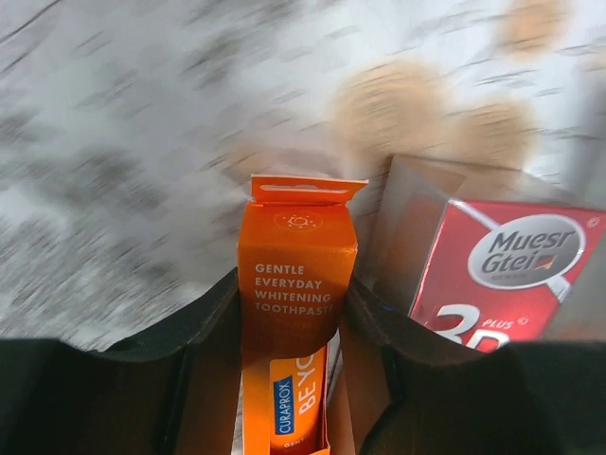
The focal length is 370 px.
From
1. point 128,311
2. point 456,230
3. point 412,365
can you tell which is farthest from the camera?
point 128,311

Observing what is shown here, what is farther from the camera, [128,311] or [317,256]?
[128,311]

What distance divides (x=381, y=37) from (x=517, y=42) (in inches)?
1.86

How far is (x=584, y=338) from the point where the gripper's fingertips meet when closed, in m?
0.164

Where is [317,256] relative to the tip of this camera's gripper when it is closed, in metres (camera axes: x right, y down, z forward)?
(0.008, -0.011, -0.042)

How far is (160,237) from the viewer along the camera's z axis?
5.48 inches

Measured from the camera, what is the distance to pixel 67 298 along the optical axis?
14.6 cm

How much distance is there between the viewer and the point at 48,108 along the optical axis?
0.376 feet

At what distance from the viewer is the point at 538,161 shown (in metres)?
0.144

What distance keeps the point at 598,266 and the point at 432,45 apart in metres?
0.135

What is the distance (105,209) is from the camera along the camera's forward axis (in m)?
0.132

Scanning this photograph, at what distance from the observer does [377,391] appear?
0.237 feet

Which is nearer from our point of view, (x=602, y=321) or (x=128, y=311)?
(x=128, y=311)

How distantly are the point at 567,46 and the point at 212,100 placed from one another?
0.399 feet

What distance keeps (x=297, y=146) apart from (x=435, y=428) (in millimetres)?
99

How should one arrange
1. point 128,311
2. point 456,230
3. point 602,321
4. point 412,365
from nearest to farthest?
point 412,365 < point 456,230 < point 128,311 < point 602,321

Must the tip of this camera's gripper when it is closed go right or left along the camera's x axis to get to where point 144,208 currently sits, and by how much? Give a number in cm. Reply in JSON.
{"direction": "left", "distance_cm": 5.3}

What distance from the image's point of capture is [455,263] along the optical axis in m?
0.111

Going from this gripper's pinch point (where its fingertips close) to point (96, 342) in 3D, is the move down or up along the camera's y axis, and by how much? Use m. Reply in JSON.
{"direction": "down", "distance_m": 0.030}

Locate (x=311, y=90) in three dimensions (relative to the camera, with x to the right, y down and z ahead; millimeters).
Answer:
(5, -46, 122)

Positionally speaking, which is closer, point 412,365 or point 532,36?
point 412,365

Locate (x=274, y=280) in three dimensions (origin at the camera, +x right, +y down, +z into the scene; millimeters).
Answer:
(-6, 15, 111)

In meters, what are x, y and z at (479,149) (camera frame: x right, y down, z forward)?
(0.069, -0.031, 0.138)

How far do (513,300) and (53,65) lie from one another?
161 millimetres

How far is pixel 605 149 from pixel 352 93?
0.349ft

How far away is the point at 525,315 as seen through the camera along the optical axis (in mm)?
124

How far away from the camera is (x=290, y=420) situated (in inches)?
5.57
